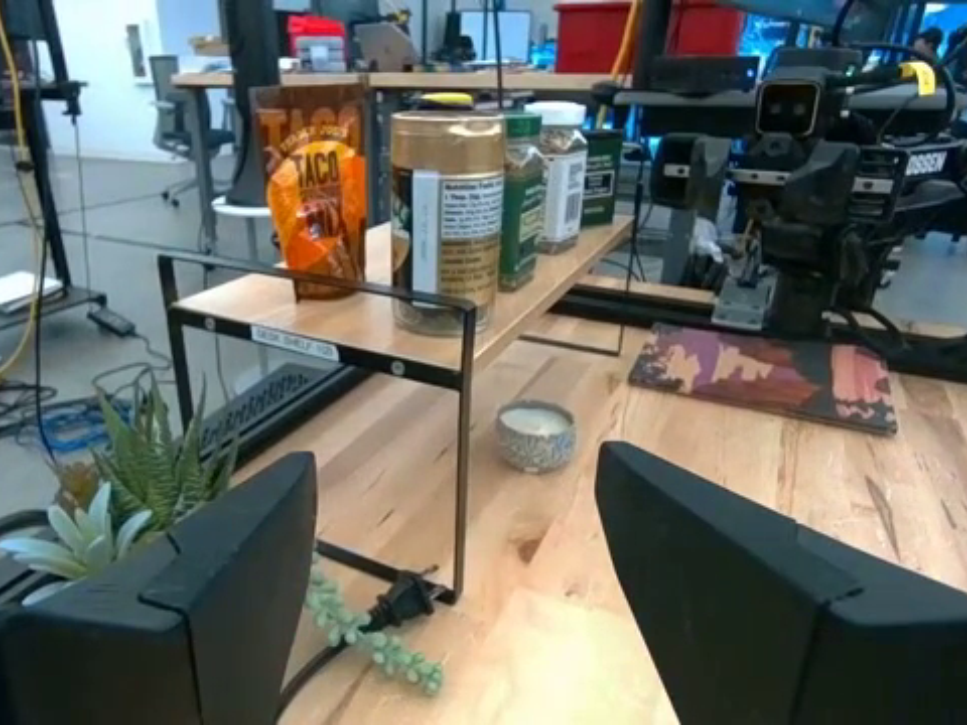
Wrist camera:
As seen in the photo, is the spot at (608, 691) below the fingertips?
Yes.
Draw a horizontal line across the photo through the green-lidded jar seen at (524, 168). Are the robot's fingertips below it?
Yes.
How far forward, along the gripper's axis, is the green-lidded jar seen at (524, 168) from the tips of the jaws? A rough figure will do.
Roughly 31cm ahead of the tips.
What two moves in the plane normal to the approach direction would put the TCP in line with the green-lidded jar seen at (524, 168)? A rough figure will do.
It needs 6cm to the right and 4cm up.
